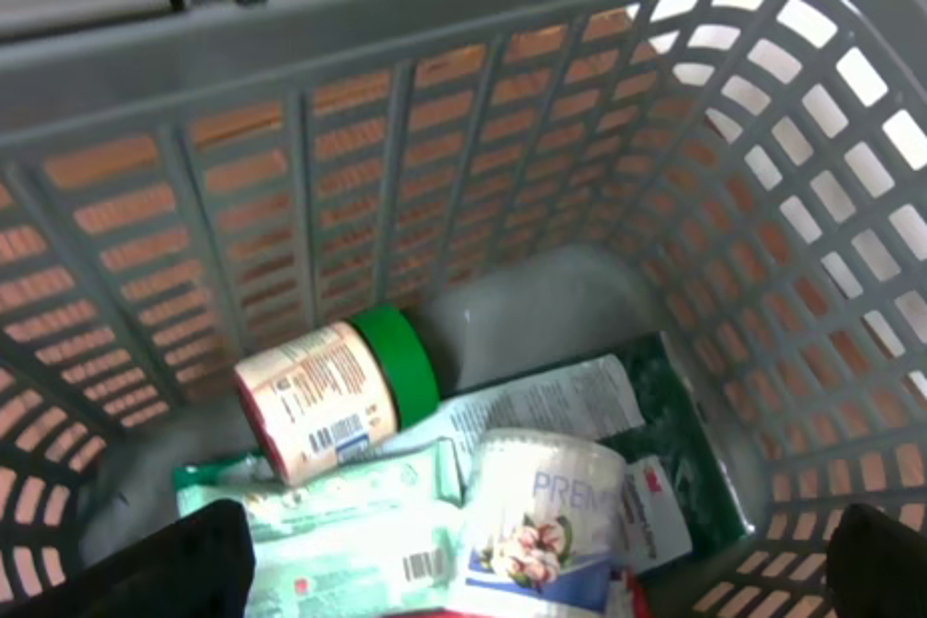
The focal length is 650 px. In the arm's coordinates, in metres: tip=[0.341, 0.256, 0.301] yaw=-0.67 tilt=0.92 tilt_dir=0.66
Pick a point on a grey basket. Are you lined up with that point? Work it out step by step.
Grey basket: at (793, 147)
Spot straight below the gripper: (368, 581)
Error right in the image: about 0.173 m
Error up in the image: about 0.201 m
Image right, in the arm's axes = (cos(yaw), sin(yaw)) = (cos(-0.67), sin(-0.67)) = (0.784, -0.621)
Image up, in the arm's axes = (-sin(yaw), cos(yaw)) = (0.621, 0.784)
Move = error right * image right + error up * image up = 0.173 * (0.784, -0.621) + 0.201 * (0.621, 0.784) = (0.260, 0.050) m
New position = tip + move = (0.341, 0.256) + (0.260, 0.050) = (0.601, 0.306) m
Length of the move = sqrt(0.260^2 + 0.050^2) = 0.265 m
Lined up (within 0.02 m)? 0.265 >= 0.02, so no
